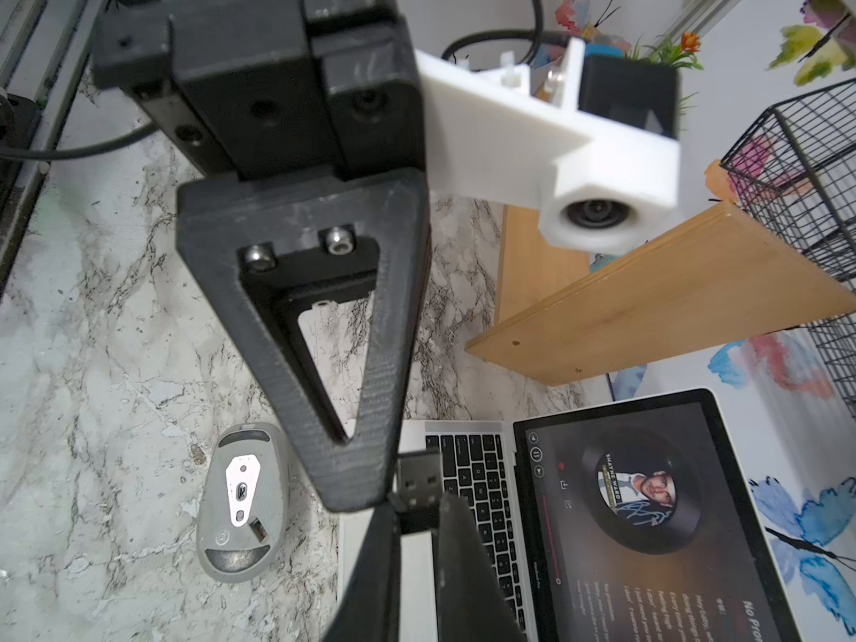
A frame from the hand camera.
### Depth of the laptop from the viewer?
Relative to the camera, the laptop sits at a depth of 347 mm.

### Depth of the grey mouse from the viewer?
Relative to the camera, the grey mouse sits at a depth of 276 mm.

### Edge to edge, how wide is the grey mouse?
A gripper closing on the grey mouse needs an opening of about 64 mm.

